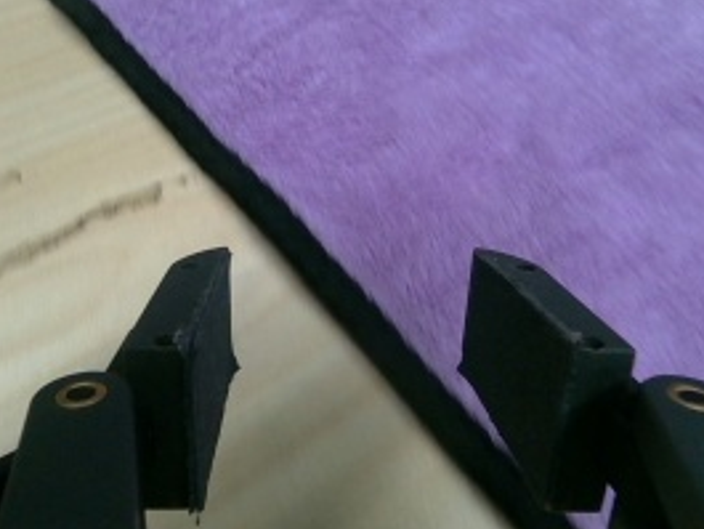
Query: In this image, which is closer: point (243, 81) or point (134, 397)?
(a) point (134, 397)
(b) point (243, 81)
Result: (a)
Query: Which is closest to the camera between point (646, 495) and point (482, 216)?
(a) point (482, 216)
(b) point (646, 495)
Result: (b)
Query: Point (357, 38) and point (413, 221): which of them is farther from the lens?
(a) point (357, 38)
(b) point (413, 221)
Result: (a)
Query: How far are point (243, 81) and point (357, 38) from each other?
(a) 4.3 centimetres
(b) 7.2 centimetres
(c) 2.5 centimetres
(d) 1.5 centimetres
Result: (a)
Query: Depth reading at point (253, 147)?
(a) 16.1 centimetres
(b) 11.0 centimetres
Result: (a)
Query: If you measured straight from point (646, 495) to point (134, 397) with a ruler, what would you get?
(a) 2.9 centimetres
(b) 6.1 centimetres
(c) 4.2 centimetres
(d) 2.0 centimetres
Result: (b)
